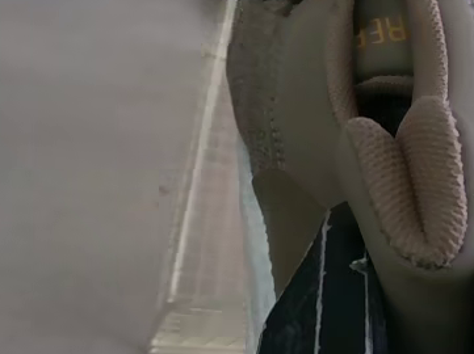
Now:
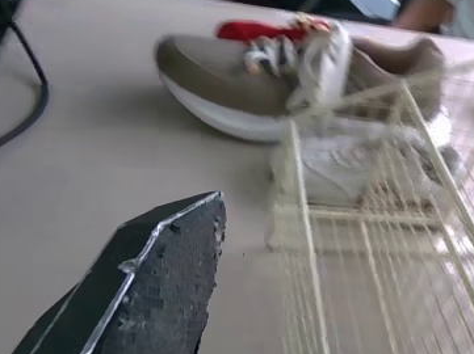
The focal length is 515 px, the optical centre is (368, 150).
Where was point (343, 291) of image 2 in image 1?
hidden
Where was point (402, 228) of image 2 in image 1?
hidden
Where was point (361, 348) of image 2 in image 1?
hidden
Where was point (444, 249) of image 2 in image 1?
hidden
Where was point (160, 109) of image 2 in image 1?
out of view
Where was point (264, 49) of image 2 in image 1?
out of view
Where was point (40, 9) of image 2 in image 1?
out of view
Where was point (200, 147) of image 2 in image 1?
out of view
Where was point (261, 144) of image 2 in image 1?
out of view
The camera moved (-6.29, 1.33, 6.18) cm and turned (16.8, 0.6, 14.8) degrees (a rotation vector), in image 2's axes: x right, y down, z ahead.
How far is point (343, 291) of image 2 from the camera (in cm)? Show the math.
Match in image 1: hidden, so can't triangulate
Estimated depth ≈ 35.7 cm
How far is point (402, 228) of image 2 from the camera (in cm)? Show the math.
Match in image 1: hidden, so can't triangulate
Estimated depth ≈ 42.3 cm
